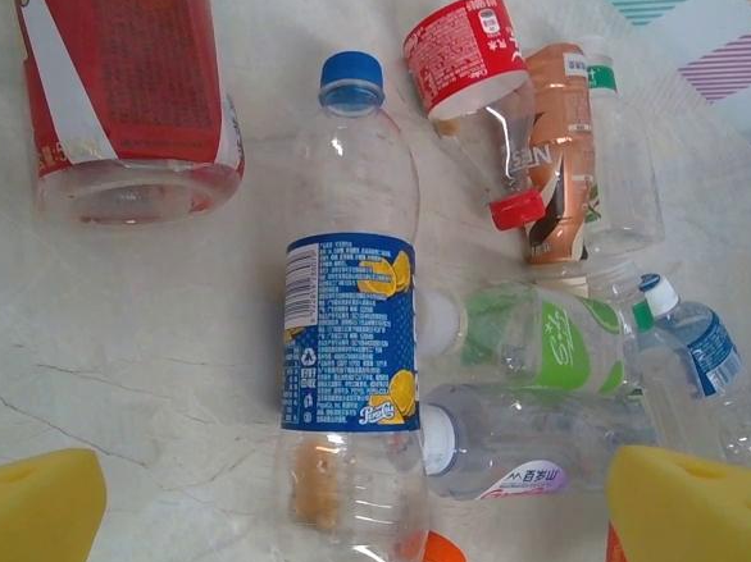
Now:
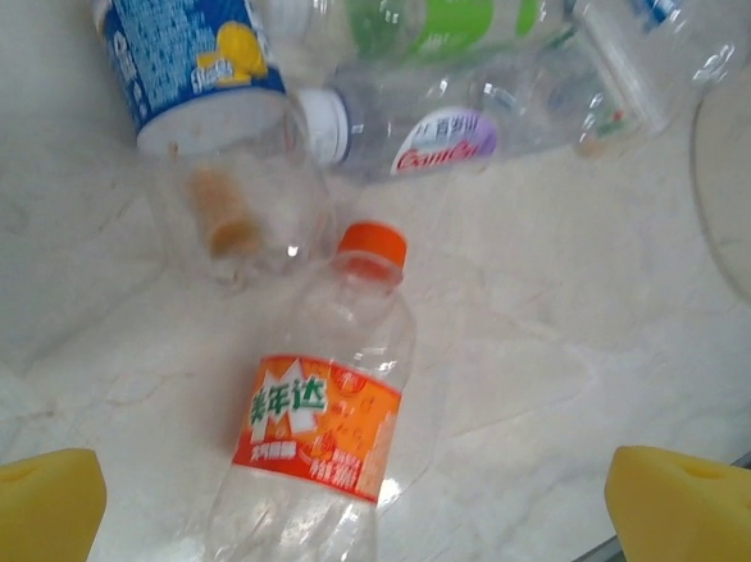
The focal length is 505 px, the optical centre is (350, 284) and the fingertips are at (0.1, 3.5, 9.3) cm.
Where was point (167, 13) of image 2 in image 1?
[359, 355]
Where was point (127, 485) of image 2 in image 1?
out of view
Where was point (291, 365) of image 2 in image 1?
out of view
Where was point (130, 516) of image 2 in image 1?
out of view
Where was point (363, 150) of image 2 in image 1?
[460, 473]
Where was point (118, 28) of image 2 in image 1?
[313, 347]
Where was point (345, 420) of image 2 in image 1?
out of view
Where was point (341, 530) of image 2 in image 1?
out of view
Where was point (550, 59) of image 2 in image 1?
[620, 413]
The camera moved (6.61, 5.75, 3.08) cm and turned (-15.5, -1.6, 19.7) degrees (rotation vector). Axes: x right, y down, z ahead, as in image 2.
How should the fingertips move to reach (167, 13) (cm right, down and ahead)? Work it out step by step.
Match in image 1: (359, 355)
Lens distortion: small
With the camera's turn undone = (359, 355) rotated by (15.5, 1.6, -19.7) degrees = (373, 211)
Shift in x = 373 - 167 = 206 px
Pixels from centre = 373 - 350 = 23 px
Depth = (focal length * move right - pixels from centre * move ahead) / shift = (505 * 6.61 - 23 * 3.08) / 206 = (3338.05 - 70.84) / 206 = 3267.21 / 206 = 15.9 cm
Right of the camera ≈ -5.8 cm
Down from the camera ≈ -8.7 cm
From the fingertips = (right, down, depth) - fingertips = (-5.8, -8.7, 15.9) - (0.1, 3.5, 9.3) = (-5.9, -12.2, 6.6) cm
Would closing now pinch that exact spot? no
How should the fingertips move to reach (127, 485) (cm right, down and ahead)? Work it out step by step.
Match in image 1: out of view, so can't triangulate
Depth ≈ 18.7 cm
Right of the camera = (x - centre x) * depth / focal length = (127 - 350) * 18.7 / 505 = -8.3 cm
Down from the camera = (y - centre y) * depth / focal length = (485 - 284) * 18.7 / 505 = 7.4 cm
From the fingertips = (right, down, depth) - fingertips = (-8.3, 7.4, 18.7) - (0.1, 3.5, 9.3) = (-8.4, 3.9, 9.4) cm
Would closing now pinch that exact spot? no
